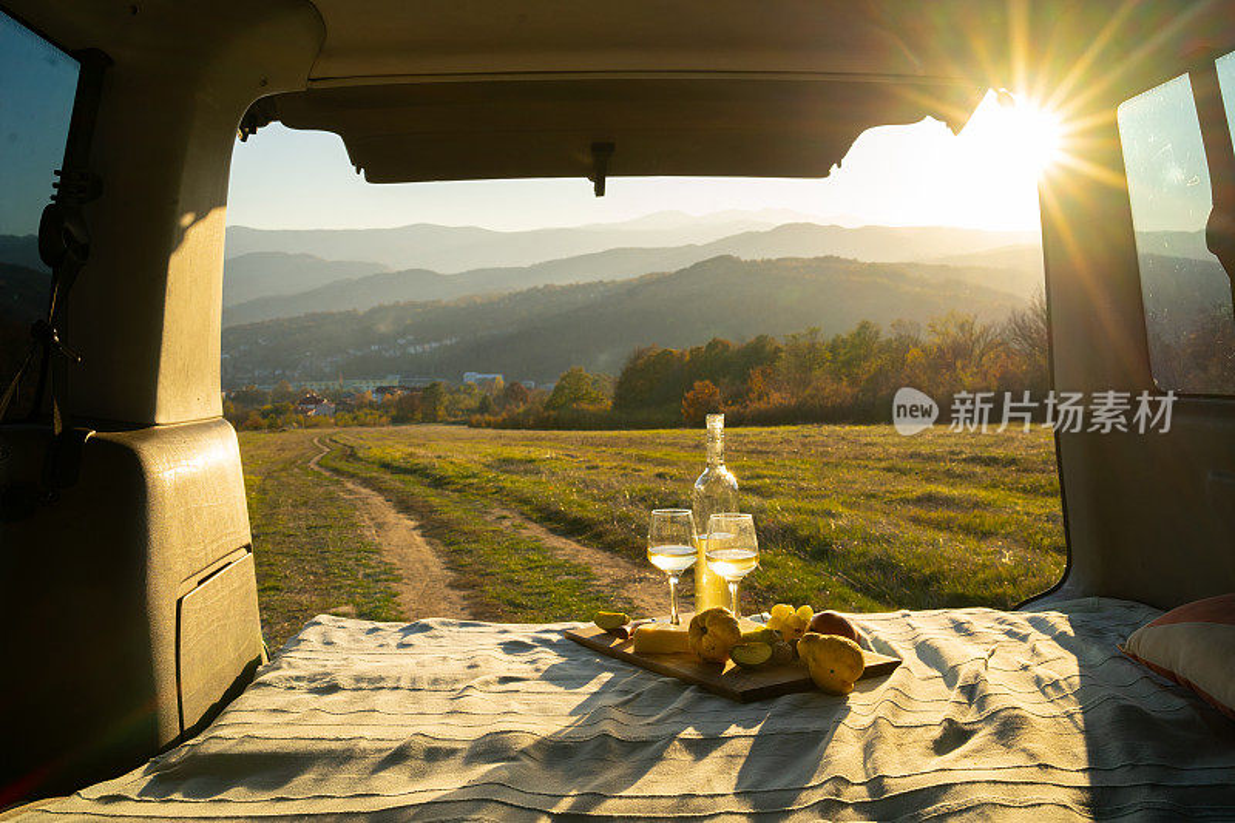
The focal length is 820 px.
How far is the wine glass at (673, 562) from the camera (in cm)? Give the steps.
Edges: (671, 508), (671, 624)
Physical size ≈ 20.2 cm
Size in pixels = 624 - 508 = 116 px
Distance from the camera = focal length · physical size / size in pixels = 820 · 20.2 / 116 = 142.8 cm
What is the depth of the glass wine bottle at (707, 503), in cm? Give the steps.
Edges: (716, 413), (716, 606)
Physical size ≈ 35.5 cm
Size in pixels = 606 - 413 = 193 px
Distance from the camera = focal length · physical size / size in pixels = 820 · 35.5 / 193 = 150.8 cm
